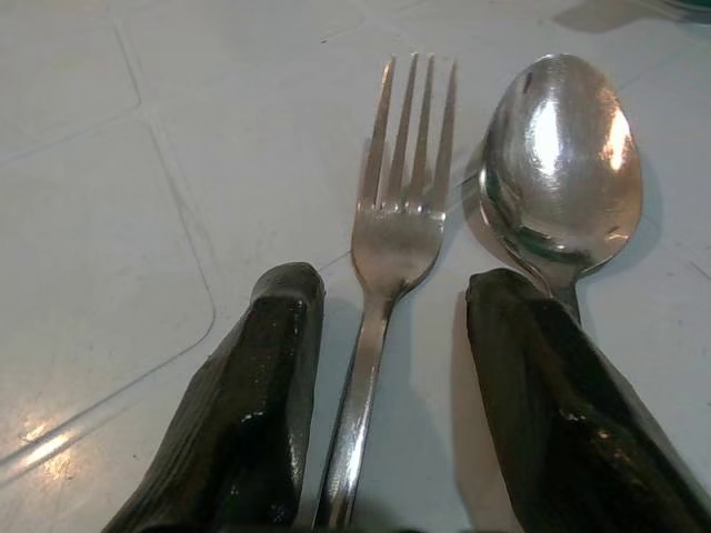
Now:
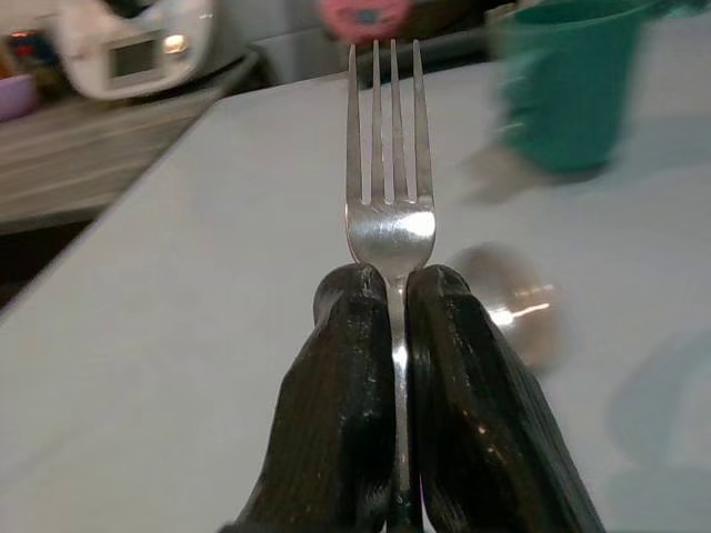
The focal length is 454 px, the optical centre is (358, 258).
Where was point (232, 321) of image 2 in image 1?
[204, 105]
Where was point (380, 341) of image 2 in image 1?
on the gripper
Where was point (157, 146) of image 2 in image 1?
out of view
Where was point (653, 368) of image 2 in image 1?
out of view
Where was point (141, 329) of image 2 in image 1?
[77, 89]
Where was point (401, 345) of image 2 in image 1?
moved
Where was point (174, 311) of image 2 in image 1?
[128, 76]
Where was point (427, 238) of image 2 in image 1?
moved
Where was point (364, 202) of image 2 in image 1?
moved
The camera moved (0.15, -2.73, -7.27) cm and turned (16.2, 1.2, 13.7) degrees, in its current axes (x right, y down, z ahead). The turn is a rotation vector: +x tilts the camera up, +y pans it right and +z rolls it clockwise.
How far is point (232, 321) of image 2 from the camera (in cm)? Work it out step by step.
Same point in image 1: (204, 105)
Lens distortion: small
With the camera's turn undone = (204, 105) rotated by (-16.2, -1.2, -13.7) degrees = (184, 277)
Disparity in x = 184 - 232 = -48 px
Pixels from centre = 184 - 358 = -174 px
Depth = (focal length * move right - pixels from centre * move ahead) / disparity = (454 * 0.15 - (-174) * (-7.27)) / (-48) = (68.1 - 1264.98) / (-48) = -1196.88 / (-48) = 24.9 cm
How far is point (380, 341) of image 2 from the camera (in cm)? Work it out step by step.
Same point in image 1: it moves with the camera, so can't triangulate
Estimated depth: about 7.0 cm
